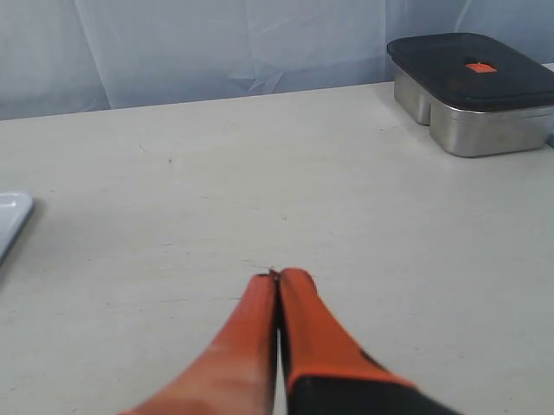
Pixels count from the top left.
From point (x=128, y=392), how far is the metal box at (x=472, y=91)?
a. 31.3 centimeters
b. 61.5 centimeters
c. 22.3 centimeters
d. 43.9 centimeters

d. 43.9 centimeters

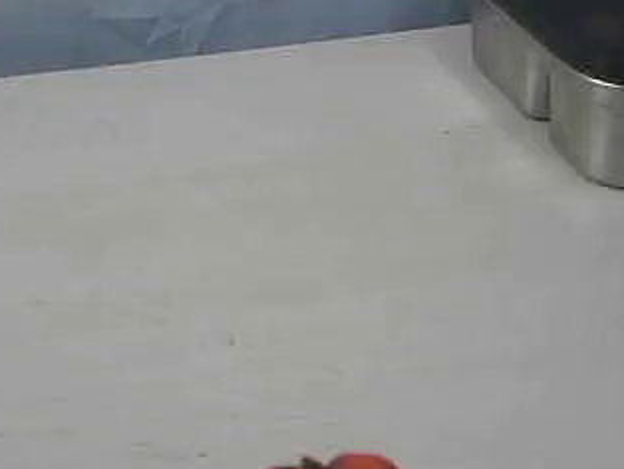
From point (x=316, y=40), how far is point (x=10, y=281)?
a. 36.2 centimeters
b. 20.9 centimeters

a. 36.2 centimeters

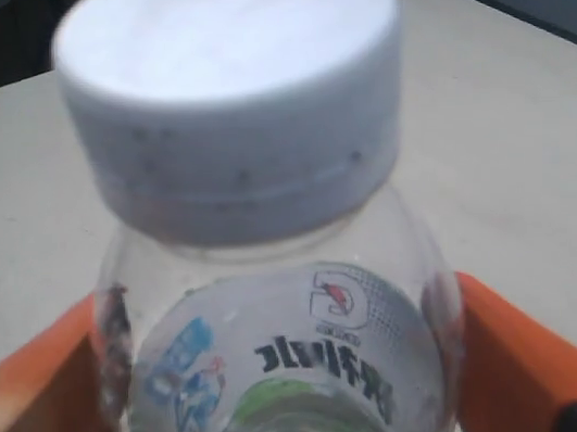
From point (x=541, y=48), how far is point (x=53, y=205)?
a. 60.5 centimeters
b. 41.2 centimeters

b. 41.2 centimeters

